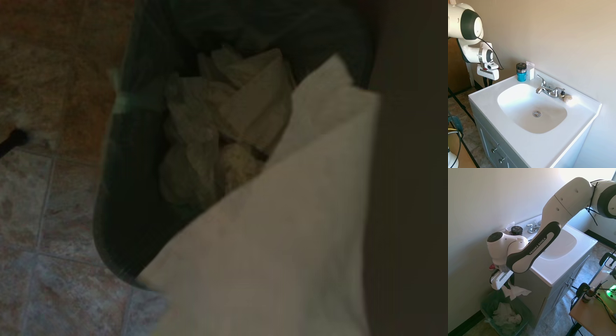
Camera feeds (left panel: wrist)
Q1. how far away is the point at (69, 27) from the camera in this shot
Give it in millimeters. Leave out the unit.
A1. 792

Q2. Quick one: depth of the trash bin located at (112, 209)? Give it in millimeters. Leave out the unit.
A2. 484

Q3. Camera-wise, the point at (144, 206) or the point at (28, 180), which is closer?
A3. point at (144, 206)

